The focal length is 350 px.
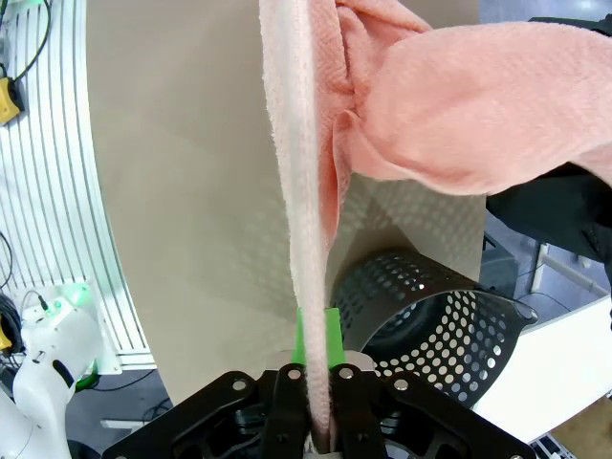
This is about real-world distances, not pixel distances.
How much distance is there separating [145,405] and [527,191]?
1.953 metres

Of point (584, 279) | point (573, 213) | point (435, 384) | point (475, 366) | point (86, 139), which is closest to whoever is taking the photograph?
point (573, 213)

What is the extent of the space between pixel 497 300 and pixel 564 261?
1.768 m

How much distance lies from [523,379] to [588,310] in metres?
0.272

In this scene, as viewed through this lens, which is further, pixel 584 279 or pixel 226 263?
pixel 584 279

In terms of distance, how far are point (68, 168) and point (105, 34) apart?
11.58 inches

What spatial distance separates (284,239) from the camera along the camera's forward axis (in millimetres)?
503

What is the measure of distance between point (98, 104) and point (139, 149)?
0.093 metres

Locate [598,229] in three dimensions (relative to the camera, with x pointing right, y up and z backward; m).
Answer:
(0.379, 0.007, -0.338)

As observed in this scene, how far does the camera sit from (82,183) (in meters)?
0.559

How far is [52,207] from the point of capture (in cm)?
56.0

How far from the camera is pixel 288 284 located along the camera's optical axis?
0.526m

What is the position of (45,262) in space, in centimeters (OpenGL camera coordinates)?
(-55.8, -5.7, -58.8)

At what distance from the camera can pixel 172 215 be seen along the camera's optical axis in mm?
465

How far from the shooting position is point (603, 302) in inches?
28.90

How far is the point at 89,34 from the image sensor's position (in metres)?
0.361

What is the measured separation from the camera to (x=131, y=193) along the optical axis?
445 mm

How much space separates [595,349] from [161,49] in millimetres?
1363

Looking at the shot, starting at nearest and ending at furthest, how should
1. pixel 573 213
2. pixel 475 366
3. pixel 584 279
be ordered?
pixel 573 213, pixel 475 366, pixel 584 279

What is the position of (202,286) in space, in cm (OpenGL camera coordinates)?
(-15.9, -7.7, -50.5)

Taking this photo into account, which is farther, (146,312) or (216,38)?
(146,312)

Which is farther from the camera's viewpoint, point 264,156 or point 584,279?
point 584,279

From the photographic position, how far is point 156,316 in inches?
20.02
